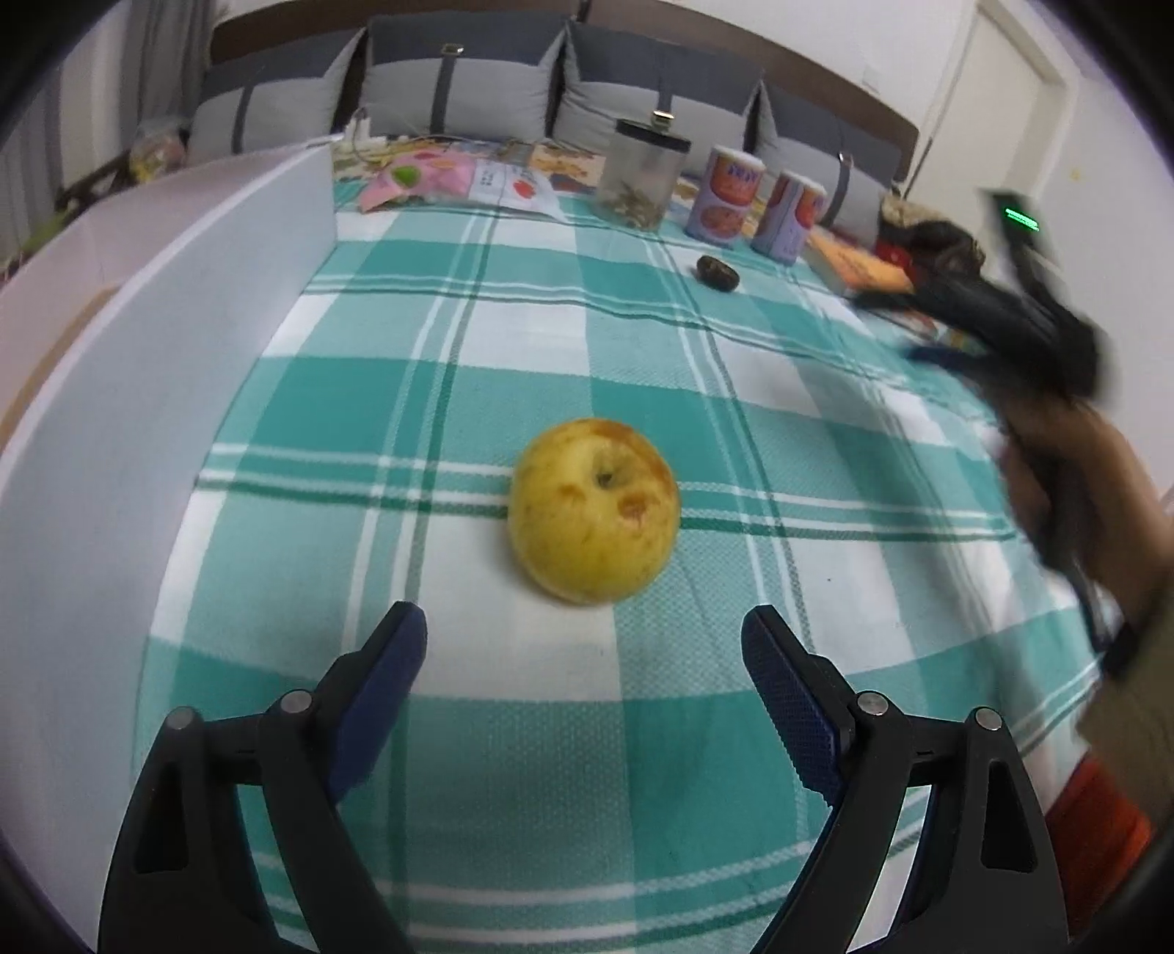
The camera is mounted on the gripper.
[request] If a lamp at the camera lit two equally pale objects, which would get more light, the yellow apple or the jar?
[reply] the yellow apple
[request] Which statement about distance from the camera is true: the jar is nearer or the yellow apple is nearer?
[reply] the yellow apple is nearer
